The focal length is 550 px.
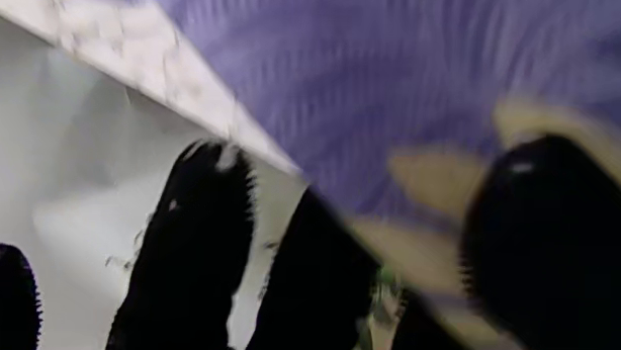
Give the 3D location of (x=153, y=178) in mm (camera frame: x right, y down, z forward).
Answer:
(-215, 4, 735)

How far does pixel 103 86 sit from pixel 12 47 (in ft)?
0.45

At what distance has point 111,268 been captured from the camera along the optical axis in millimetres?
689

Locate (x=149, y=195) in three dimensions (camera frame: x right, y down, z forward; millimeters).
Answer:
(-219, 27, 729)

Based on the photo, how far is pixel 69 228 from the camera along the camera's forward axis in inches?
25.30

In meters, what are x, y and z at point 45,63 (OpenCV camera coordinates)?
(-0.297, -0.126, 0.597)

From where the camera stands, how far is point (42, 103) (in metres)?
0.60

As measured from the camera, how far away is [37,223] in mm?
612

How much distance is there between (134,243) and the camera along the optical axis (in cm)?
71.7

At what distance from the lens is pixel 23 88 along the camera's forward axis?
57.5 centimetres

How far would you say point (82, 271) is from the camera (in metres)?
0.66

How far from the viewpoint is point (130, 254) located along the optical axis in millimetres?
712

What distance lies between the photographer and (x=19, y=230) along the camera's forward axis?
578 mm
